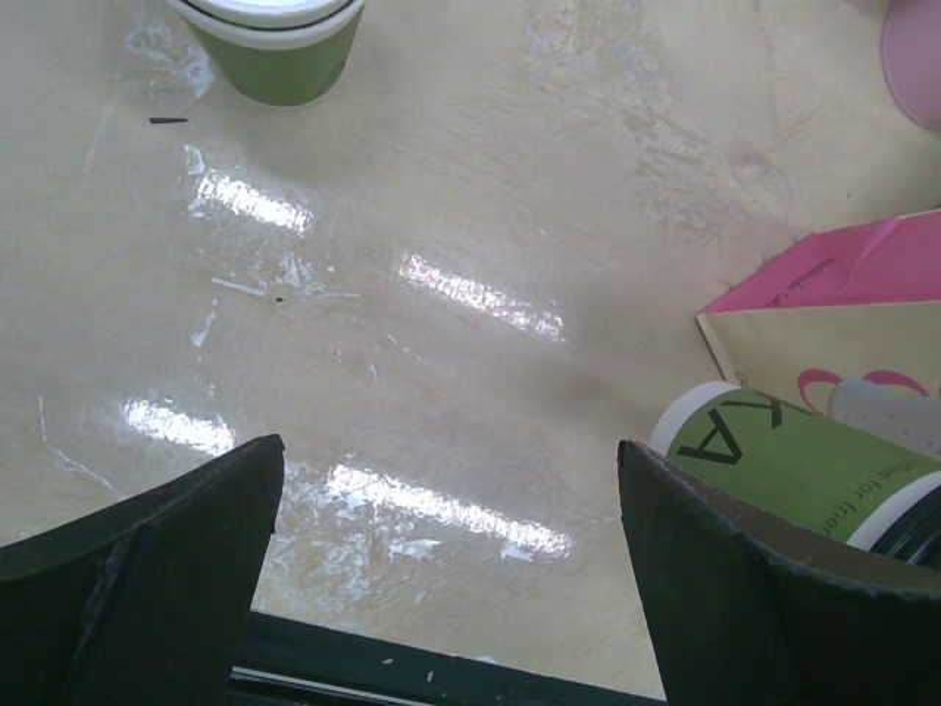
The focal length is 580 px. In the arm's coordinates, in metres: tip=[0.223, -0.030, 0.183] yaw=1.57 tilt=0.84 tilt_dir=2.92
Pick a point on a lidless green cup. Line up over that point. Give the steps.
Lidless green cup: at (280, 50)
Spot straight below the gripper: (385, 392)
Error right in the image ~ -0.048 m
Error up in the image ~ 0.133 m
Image right, in the arm's axes = (cos(yaw), sin(yaw)) = (cos(1.57), sin(1.57)) = (0.001, 1.000)
Image up, in the arm's axes = (-sin(yaw), cos(yaw)) = (-1.000, 0.001)
Move = error right * image right + error up * image up = -0.048 * (0.001, 1.000) + 0.133 * (-1.000, 0.001) = (-0.133, -0.048) m
Target = tip + move = (0.223, -0.030) + (-0.133, -0.048) = (0.090, -0.078) m
Distance to move = sqrt((-0.133)**2 + (-0.048)**2) = 0.141 m
Lined up to begin with (within 0.02 m)? 0.141 >= 0.02, so no
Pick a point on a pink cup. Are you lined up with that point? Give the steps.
Pink cup: at (913, 22)
Spot straight below the gripper: (385, 392)
Error right in the image ~ 0.331 m
Error up in the image ~ 0.235 m
Image right, in the arm's axes = (cos(yaw), sin(yaw)) = (cos(1.57), sin(1.57)) = (0.001, 1.000)
Image up, in the arm's axes = (-sin(yaw), cos(yaw)) = (-1.000, 0.001)
Move = error right * image right + error up * image up = 0.331 * (0.001, 1.000) + 0.235 * (-1.000, 0.001) = (-0.235, 0.331) m
Target = tip + move = (0.223, -0.030) + (-0.235, 0.331) = (-0.012, 0.301) m
Distance to move = sqrt((-0.235)**2 + 0.331**2) = 0.406 m
Lined up (within 0.02 m)? 0.406 >= 0.02, so no
